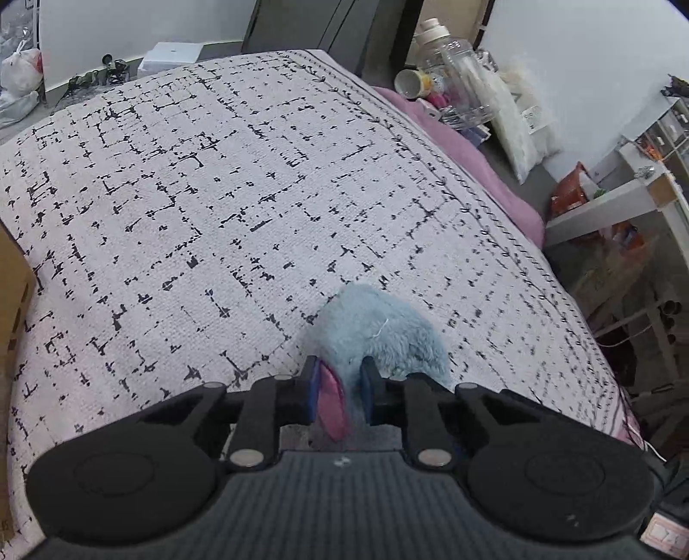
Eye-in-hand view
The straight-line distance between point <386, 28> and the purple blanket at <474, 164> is 12 inches.
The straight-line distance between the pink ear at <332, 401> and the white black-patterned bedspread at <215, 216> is 7 inches.
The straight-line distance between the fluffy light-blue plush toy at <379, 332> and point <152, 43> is 55 inches.
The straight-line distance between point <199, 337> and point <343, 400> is 4 inches.
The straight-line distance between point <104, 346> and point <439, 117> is 24 inches.
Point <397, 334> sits 6 inches from the camera.
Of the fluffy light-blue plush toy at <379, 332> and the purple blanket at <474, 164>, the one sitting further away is the purple blanket.
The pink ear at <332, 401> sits 6 inches from the camera.
